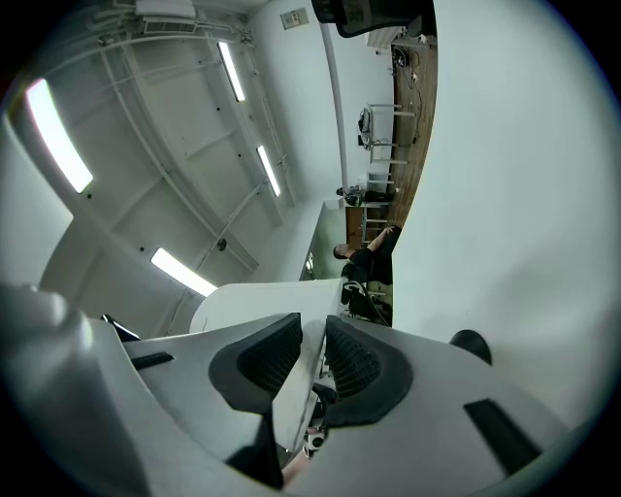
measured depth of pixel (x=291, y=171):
428.9 centimetres
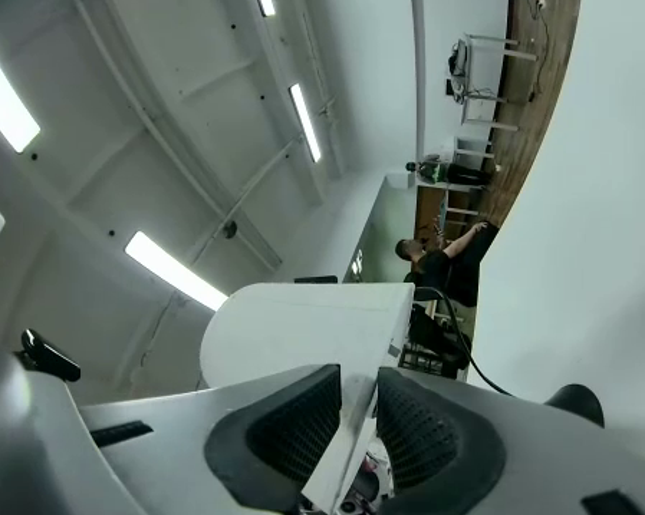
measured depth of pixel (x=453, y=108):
293.5 centimetres
